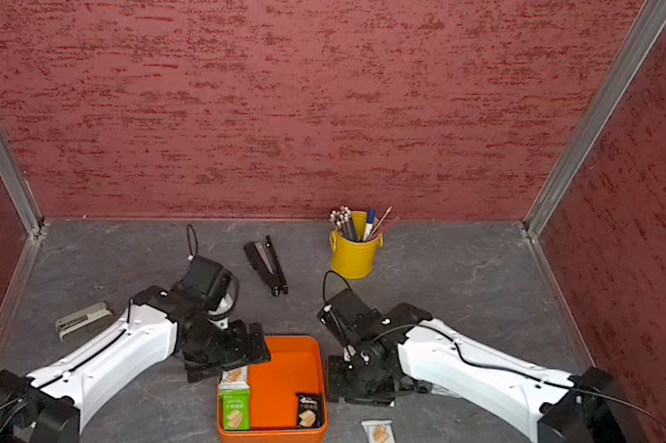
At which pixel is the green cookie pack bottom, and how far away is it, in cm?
(236, 403), 91.2 cm
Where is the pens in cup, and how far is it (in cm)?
(365, 224), 109.6 cm
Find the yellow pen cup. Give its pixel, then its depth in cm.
(352, 259), 111.3 cm
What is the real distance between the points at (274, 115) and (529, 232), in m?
0.688
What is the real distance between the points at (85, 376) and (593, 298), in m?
1.017
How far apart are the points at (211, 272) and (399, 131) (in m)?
0.579
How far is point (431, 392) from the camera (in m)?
0.955
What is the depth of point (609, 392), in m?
0.478
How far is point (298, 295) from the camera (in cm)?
110.3
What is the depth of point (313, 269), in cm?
115.2
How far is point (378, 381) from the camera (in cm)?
74.0
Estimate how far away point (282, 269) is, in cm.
114.3
